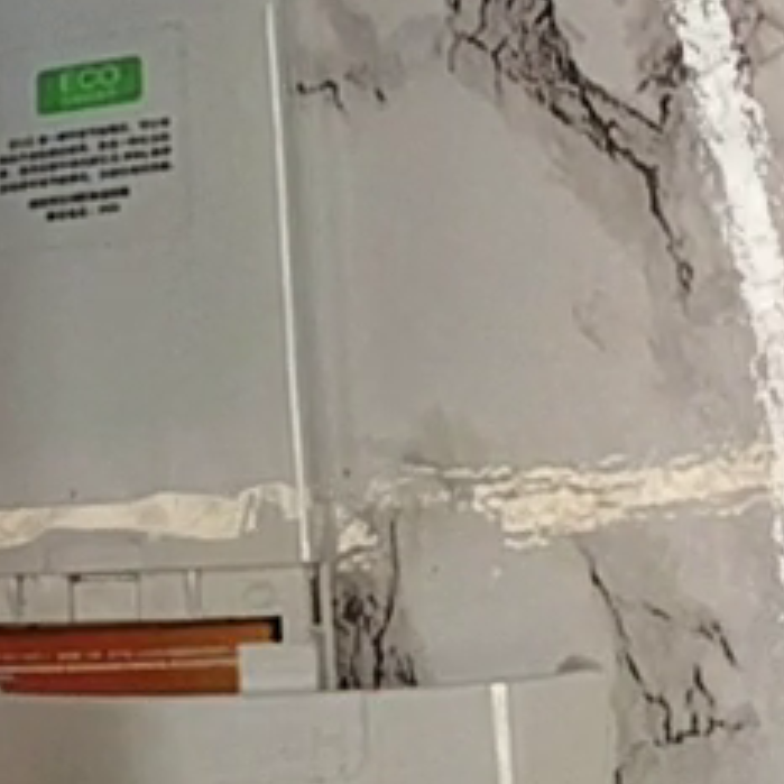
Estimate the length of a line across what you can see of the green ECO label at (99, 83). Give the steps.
Physical size ~ 1.5 cm
Endpoints: (39, 94), (141, 77)
Size in the image = sqrt((141 - 39)**2 + (94 - 77)**2) = 103 px
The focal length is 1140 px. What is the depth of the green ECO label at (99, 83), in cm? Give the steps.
Depth = focal length * physical size / size in the image = 1140 * 1.5 / 103 = 16.6 cm
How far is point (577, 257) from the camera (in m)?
0.154
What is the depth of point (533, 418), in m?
0.150
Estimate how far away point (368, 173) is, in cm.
16.1
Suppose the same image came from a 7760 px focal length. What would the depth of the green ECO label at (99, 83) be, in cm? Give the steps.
Depth = focal length * physical size / size in the image = 7760 * 1.5 / 103 = 113.0 cm
